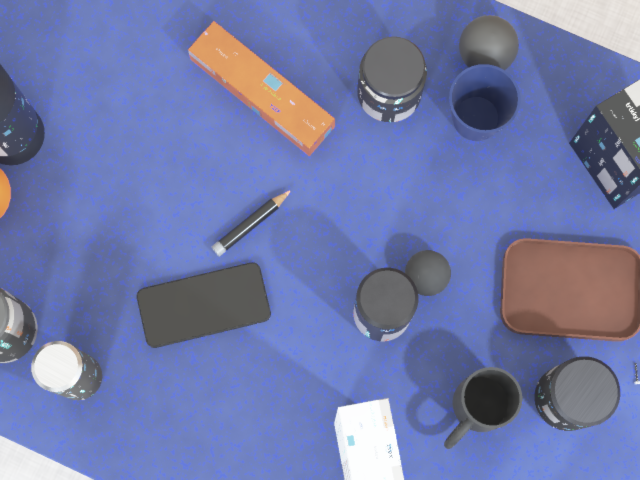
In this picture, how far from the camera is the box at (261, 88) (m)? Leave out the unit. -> 1.48
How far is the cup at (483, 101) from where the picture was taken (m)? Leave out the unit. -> 1.51
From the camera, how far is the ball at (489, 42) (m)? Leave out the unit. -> 1.46
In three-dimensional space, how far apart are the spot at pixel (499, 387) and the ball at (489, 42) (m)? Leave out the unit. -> 0.39
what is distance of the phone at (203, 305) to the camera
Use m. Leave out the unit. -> 1.46
